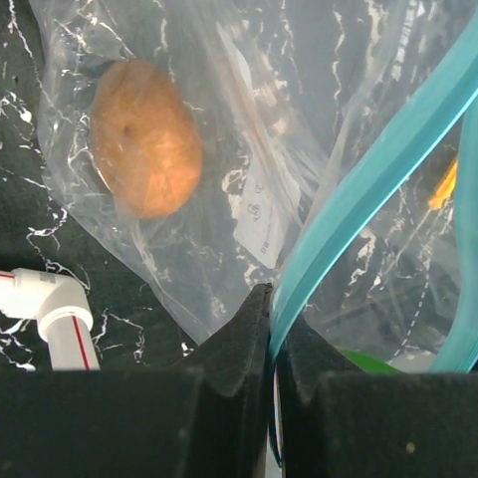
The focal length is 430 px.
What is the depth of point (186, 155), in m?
0.26
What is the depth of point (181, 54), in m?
0.28
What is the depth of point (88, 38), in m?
0.25
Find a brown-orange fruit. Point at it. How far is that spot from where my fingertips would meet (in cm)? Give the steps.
Where the fingertips would meet: pixel (271, 294), depth ~ 14.9 cm
Brown-orange fruit: pixel (146, 141), depth ~ 25.3 cm
Forward = object depth - fingertip depth = 25.3 - 14.9 = 10.4 cm
Right of the fingertips ~ -7.5 cm
Down from the fingertips ~ -7.7 cm
Distance = sqrt(forward**2 + right**2 + down**2) = sqrt(10.4**2 + (-7.5)**2 + (-7.7)**2) = 15.0 cm
